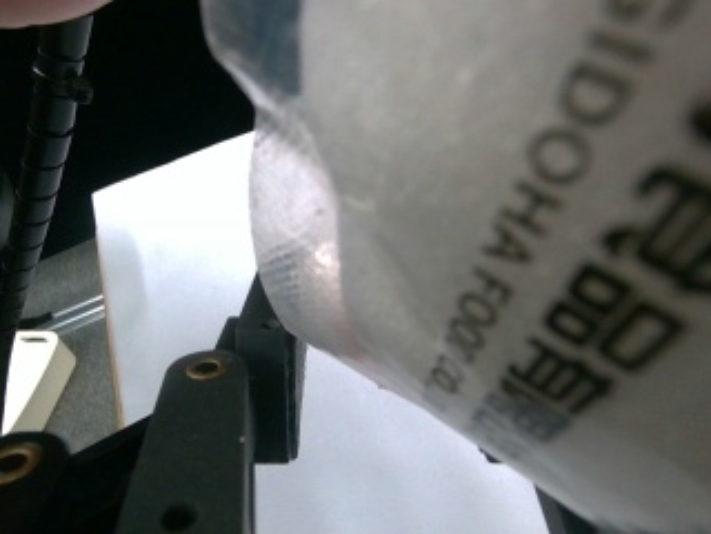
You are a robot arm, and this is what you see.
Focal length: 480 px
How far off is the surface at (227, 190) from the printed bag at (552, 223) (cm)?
32.0

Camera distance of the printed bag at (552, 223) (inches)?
1.7

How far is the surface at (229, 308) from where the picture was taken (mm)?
271

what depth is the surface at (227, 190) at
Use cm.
34.0

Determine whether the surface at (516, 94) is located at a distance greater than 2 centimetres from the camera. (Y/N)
Y

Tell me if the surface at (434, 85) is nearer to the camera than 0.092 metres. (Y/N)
Y

